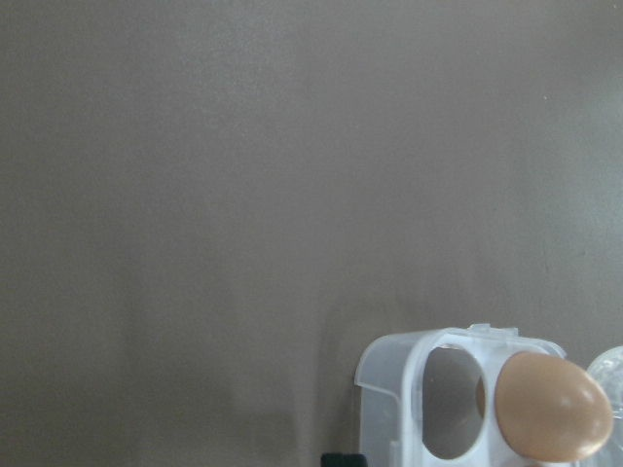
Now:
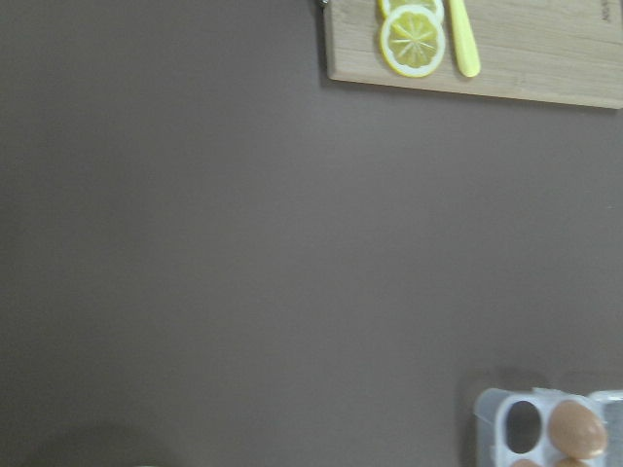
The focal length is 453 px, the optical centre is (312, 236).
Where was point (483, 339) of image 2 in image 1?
[373, 243]
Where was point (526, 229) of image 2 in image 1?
[438, 86]
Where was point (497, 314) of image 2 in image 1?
[398, 206]
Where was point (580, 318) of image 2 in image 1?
[514, 241]
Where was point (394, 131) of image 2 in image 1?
out of view
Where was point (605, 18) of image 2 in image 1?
out of view
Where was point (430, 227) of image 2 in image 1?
[285, 22]
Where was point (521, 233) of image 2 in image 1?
[432, 90]
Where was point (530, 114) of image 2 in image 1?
out of view
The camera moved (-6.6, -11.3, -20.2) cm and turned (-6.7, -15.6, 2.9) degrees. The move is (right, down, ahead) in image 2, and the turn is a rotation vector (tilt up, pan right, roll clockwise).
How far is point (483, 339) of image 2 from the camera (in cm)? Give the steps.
Match in image 1: (373, 243)
Lens distortion: small
Corrected for the turn = (373, 243) rotated by (6.7, 15.6, -2.9) degrees = (507, 181)
Disparity in y = 181 - 339 = -158 px
Pixels from centre = 181 - 236 = -55 px
Depth = (focal length * move down - pixels from centre * move ahead) / disparity = (453 * (-11.3) - (-55) * (-20.2)) / (-158) = (-5118.9 - 1111) / (-158) = -6229.9 / (-158) = 39.4 cm
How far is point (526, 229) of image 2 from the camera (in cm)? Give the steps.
Match in image 1: (438, 86)
Lens distortion: small
Corrected for the turn = (438, 86) rotated by (6.7, 15.6, -2.9) degrees = (586, -11)
Disparity in y = -11 - 229 = -240 px
Pixels from centre = -11 - 236 = -247 px
Depth = (focal length * move down - pixels from centre * move ahead) / disparity = (453 * (-11.3) - (-247) * (-20.2)) / (-240) = (-5118.9 - 4989.4) / (-240) = -10108.3 / (-240) = 42.1 cm
